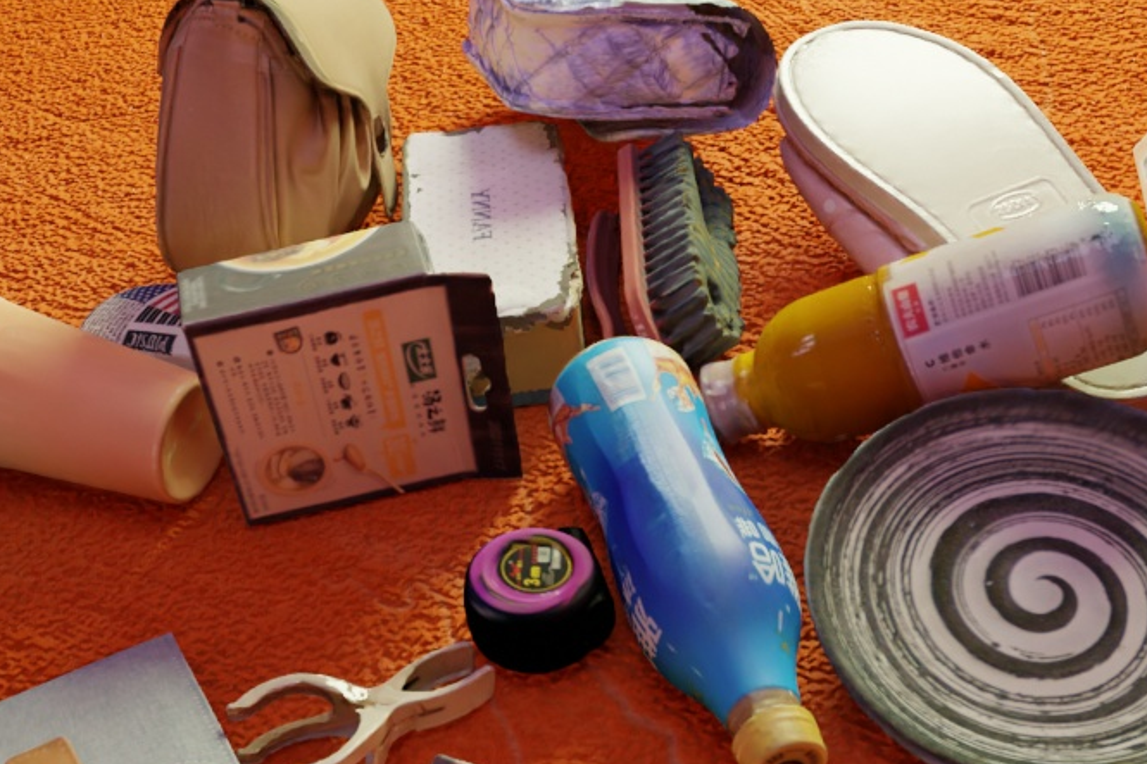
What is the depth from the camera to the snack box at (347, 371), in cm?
67.6
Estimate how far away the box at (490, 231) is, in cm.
77.8
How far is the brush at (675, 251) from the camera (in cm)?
75.0
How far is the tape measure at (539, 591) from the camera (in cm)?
62.7
